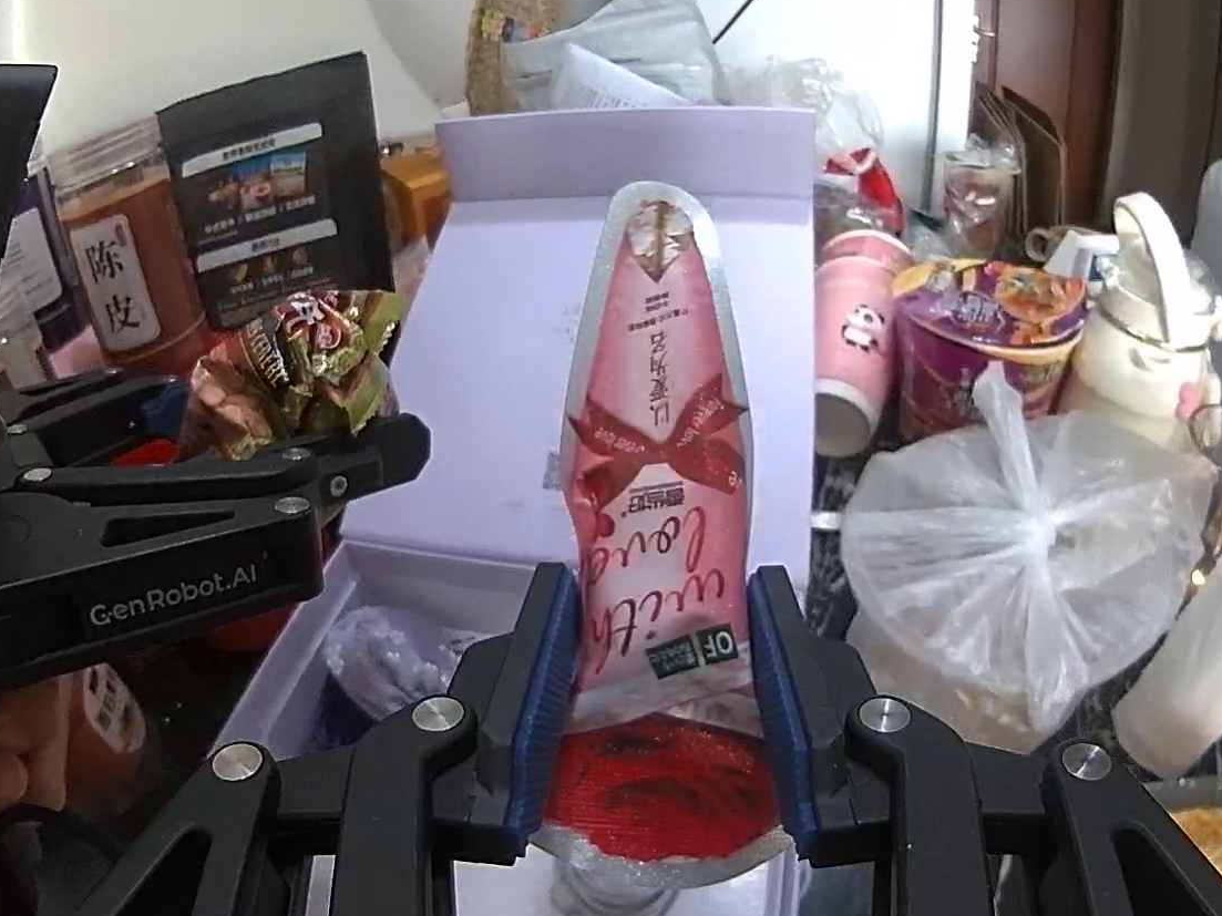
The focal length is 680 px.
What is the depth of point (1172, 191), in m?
2.325
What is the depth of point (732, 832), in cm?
9.7
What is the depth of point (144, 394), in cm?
16.2
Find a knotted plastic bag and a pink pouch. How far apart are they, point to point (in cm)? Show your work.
Knotted plastic bag: at (1017, 558), depth ≈ 22.5 cm
Pink pouch: at (654, 449), depth ≈ 13.5 cm
Difference across the image ≈ 14.3 cm
Depth difference = 22.5 - 13.5 = 9.0 cm
Total distance = √(difference across the image² + depth difference²) = √(14.3² + 9.0²) = 16.9 cm
